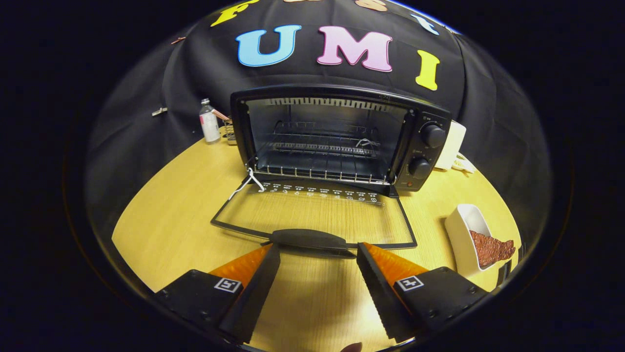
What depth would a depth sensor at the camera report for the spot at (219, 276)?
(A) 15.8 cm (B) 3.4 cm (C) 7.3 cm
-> (C)
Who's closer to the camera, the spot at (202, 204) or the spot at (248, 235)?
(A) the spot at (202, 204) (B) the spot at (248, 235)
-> (B)
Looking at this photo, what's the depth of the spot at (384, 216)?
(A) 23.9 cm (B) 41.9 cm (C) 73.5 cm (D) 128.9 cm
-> (A)
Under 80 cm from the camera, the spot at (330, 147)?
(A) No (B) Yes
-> (B)
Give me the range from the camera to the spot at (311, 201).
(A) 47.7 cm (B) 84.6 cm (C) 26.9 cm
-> (C)
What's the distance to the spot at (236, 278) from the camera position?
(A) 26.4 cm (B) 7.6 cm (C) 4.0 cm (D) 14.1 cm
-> (B)
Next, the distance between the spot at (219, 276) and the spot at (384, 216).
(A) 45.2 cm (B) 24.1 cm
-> (B)
